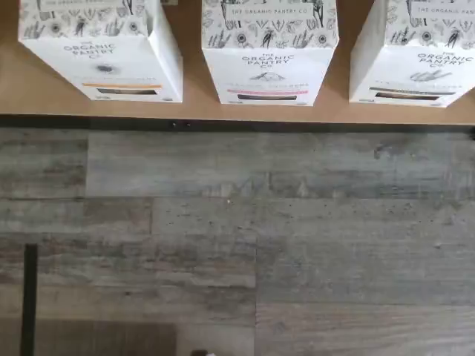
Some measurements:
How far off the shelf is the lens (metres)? 0.567 meters.
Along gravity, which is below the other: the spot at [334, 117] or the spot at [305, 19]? The spot at [334, 117].
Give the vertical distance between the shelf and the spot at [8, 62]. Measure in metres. 0.000 meters.
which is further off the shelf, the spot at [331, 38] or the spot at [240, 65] The spot at [331, 38].
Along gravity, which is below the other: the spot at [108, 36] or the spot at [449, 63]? The spot at [449, 63].
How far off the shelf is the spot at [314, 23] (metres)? 0.185 meters.
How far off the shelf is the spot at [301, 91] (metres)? 0.063 meters.
